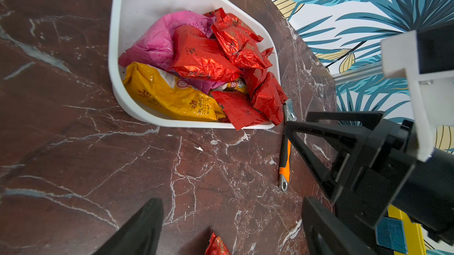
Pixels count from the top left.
**What lateral and vertical jog brings the TCP onto the line toward the yellow packet at pixel column 153, row 87? In mm, please.**
Needs 70 millimeters left and 34 millimeters up to point at the yellow packet at pixel column 153, row 87.

**The red tea bag at pixel column 233, row 101 — how far ahead of the fingertips along the approach axis? In mm, please.**
Roughly 130 millimeters ahead of the tips.

**What lateral correction lines the TCP up with the red tea bag at pixel column 233, row 101? In mm, please.**
Estimate: 2 millimeters right.

**How far in the gripper's pointing direction does the yellow packet at pixel column 153, row 87 lie beyond the fingertips? In mm, please.**
About 83 millimeters along the axis.

